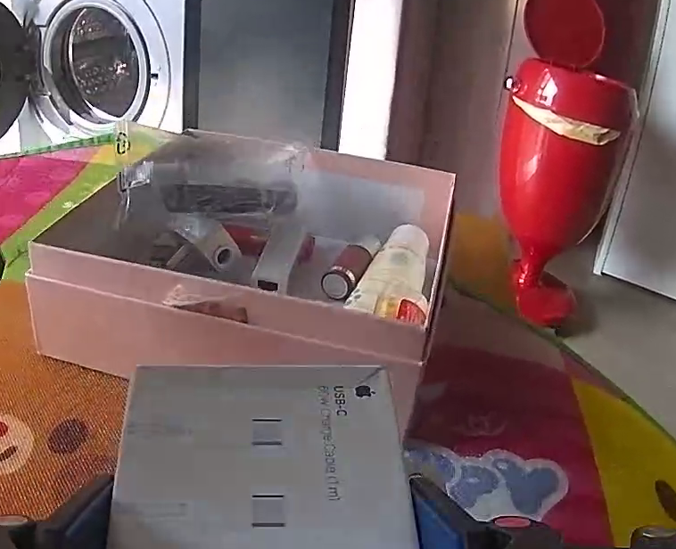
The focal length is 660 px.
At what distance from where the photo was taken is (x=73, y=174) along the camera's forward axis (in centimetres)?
54.6

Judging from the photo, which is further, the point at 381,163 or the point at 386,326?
the point at 381,163

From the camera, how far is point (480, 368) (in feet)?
1.21

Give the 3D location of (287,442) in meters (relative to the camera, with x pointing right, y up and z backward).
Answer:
(-0.010, -0.034, -0.133)

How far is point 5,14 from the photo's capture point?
1481mm

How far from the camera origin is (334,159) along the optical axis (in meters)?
0.45

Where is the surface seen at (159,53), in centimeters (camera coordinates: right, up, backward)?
(-39.6, 51.4, -142.9)

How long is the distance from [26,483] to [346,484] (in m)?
0.19

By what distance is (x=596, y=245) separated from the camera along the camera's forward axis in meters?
1.72

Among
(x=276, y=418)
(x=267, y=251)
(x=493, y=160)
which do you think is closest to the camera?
(x=276, y=418)

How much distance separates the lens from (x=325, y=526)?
4.66 inches

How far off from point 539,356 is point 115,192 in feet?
0.90

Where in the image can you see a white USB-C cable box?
(265, 488)

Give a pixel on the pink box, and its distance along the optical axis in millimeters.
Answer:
(234, 328), 292 millimeters

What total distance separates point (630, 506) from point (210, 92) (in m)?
1.32

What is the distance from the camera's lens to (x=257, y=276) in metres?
0.40

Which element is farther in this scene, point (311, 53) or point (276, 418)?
point (311, 53)

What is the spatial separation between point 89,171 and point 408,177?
0.29 metres

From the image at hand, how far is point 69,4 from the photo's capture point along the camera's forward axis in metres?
1.47
